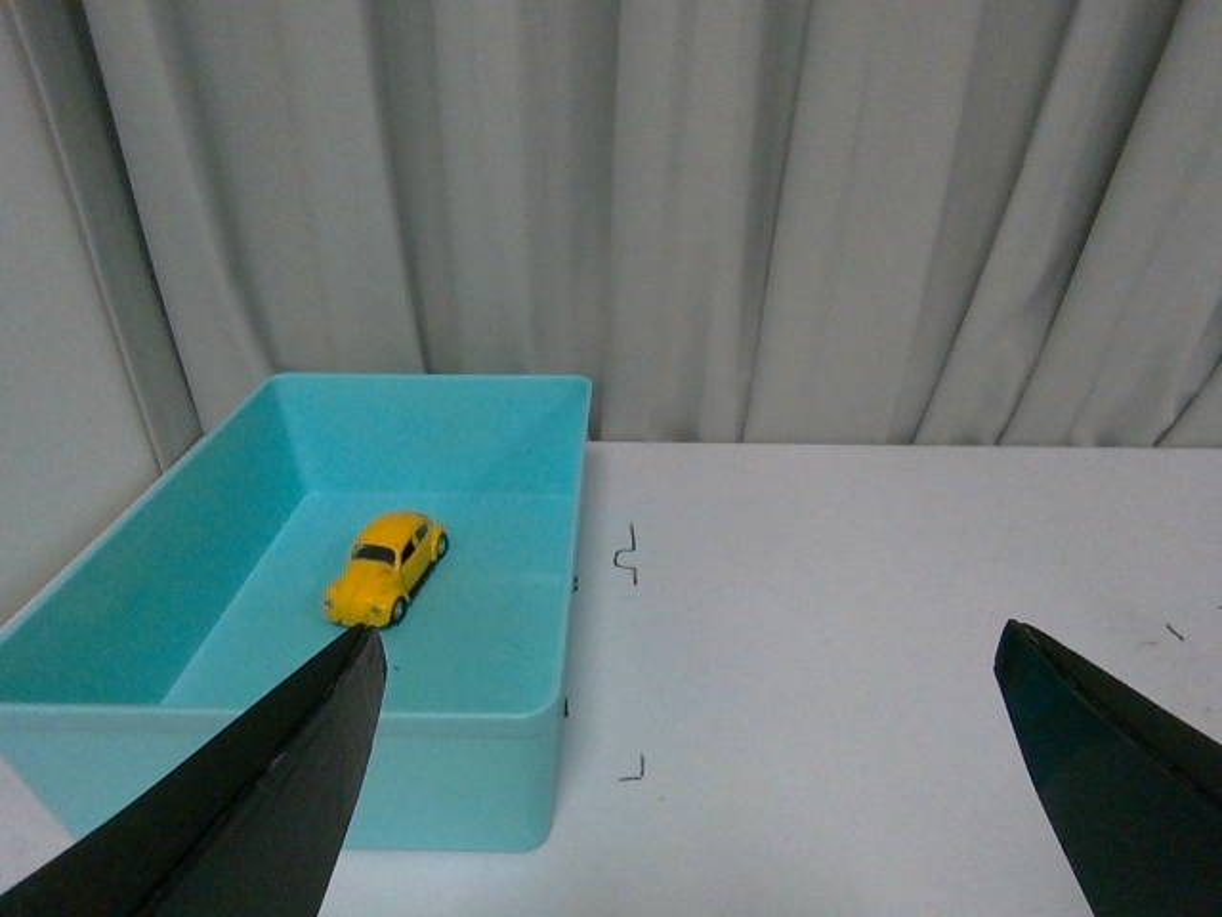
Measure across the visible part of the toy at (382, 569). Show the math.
Physical span ~ 4.4 cm
Endpoints: (352, 550), (413, 589)
Span in the image = sqrt((413 - 352)**2 + (589 - 550)**2) = 72 px
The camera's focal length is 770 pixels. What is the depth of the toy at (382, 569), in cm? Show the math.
Depth = focal length * physical span / span in the image = 770 * 4.4 / 72 = 47.1 cm
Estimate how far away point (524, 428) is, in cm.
58.7
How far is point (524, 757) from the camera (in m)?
0.306
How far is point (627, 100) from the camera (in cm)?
50.9
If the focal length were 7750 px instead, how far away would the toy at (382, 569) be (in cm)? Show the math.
Depth = focal length * physical span / span in the image = 7750 * 4.4 / 72 = 473.6 cm
